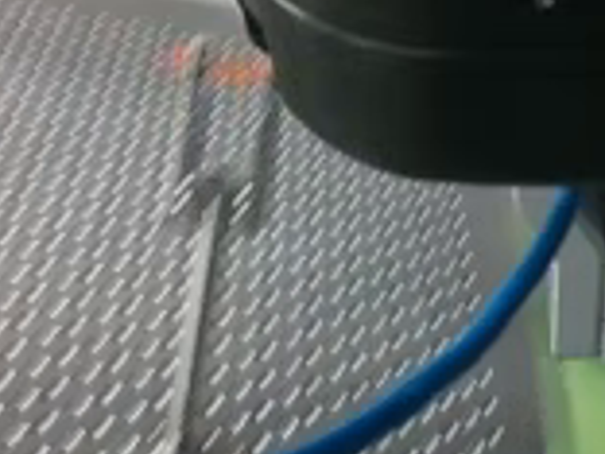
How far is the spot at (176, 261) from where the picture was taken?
57.6 centimeters.
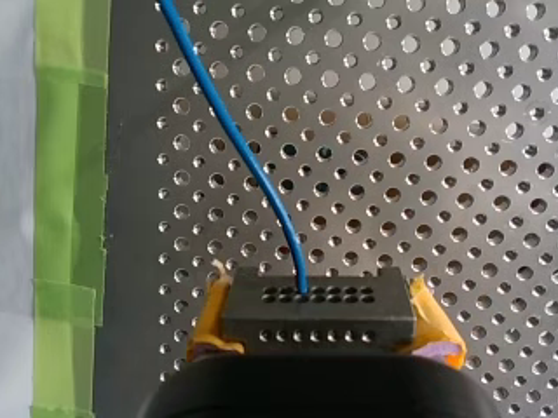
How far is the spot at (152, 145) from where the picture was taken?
29.9 centimeters.
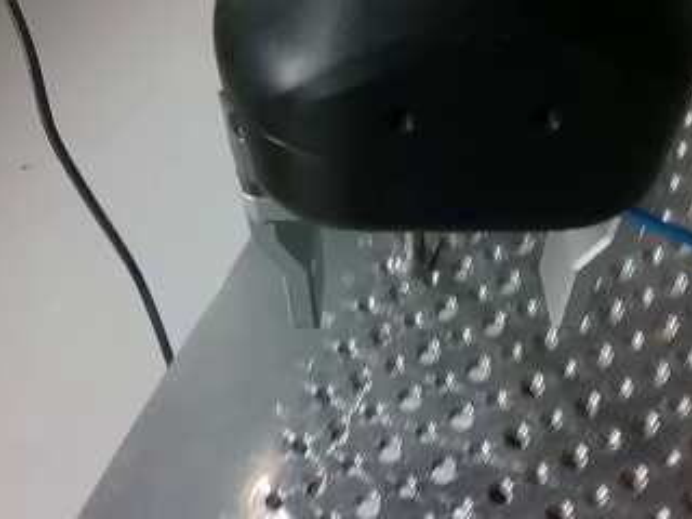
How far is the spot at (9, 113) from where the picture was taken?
128.1 centimeters.
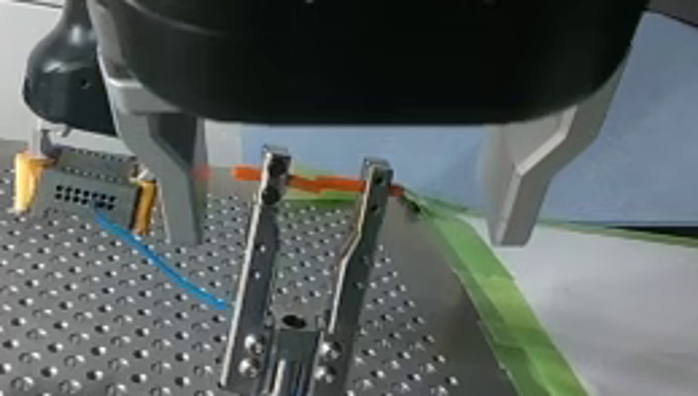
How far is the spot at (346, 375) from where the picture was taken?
20.7 centimeters.
